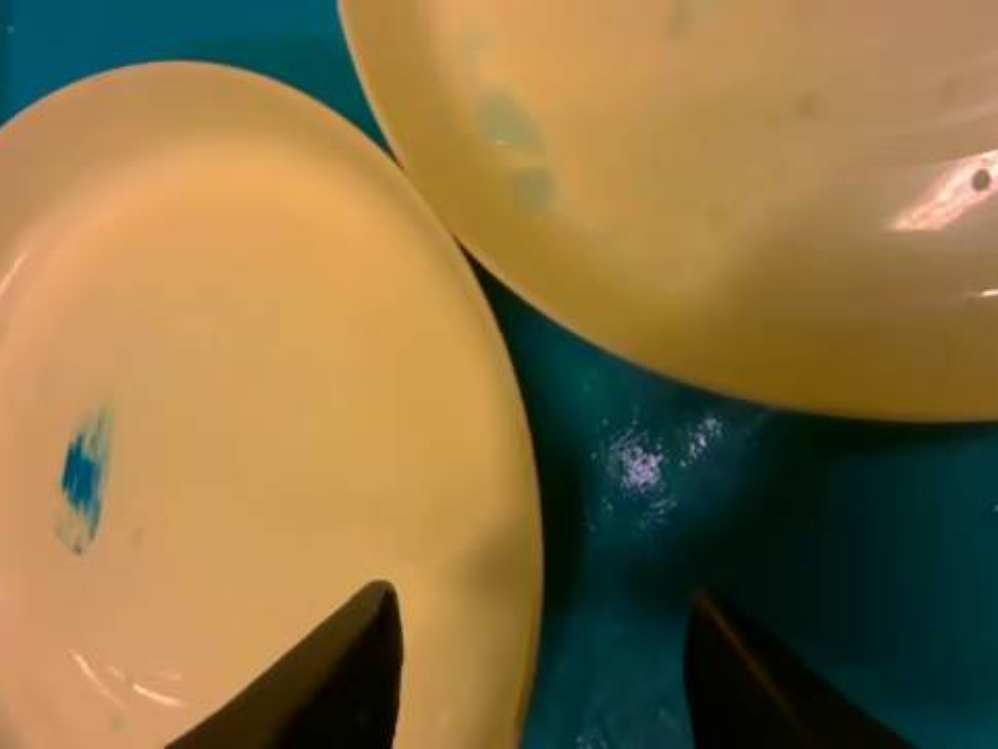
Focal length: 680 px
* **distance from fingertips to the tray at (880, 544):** 5.8 cm.
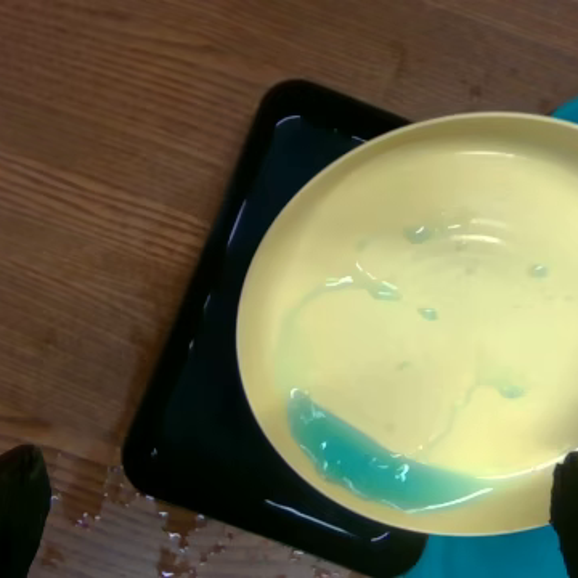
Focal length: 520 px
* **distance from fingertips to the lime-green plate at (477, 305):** 14.1 cm.
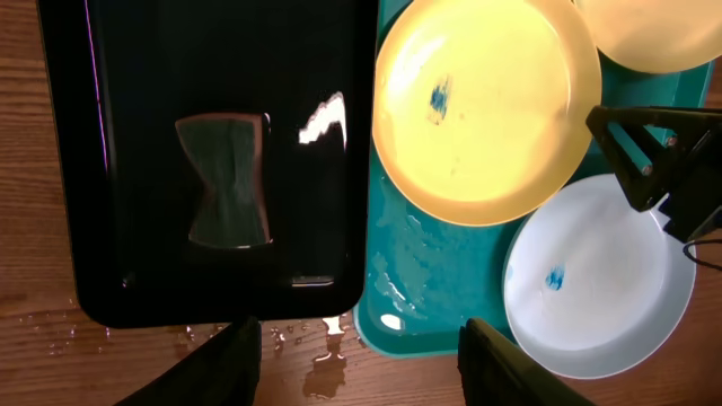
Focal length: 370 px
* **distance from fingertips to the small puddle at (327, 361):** 25.4 cm.
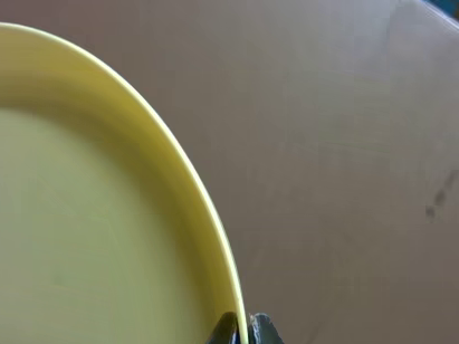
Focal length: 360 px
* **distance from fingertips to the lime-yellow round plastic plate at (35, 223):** 9.7 cm.
